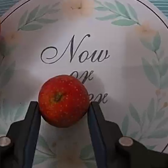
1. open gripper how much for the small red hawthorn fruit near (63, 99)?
about 31 mm
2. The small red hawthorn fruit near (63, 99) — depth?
about 102 mm
